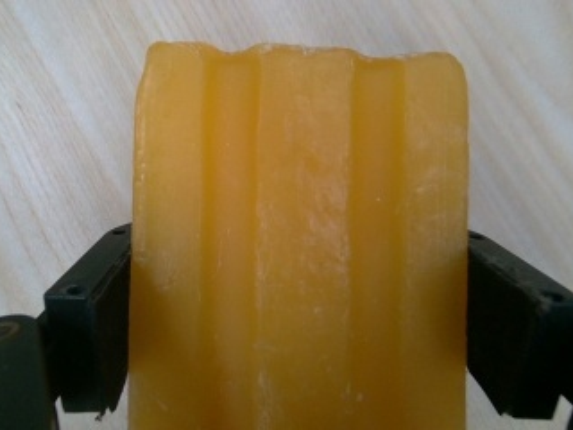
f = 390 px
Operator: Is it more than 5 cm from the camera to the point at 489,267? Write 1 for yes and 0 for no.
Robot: 1
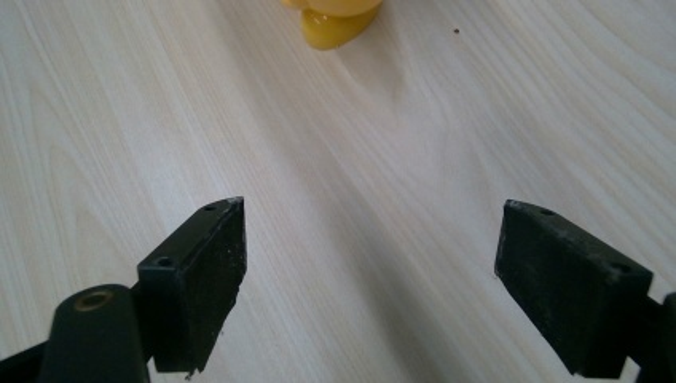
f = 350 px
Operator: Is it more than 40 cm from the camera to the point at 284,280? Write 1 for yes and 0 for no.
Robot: 0
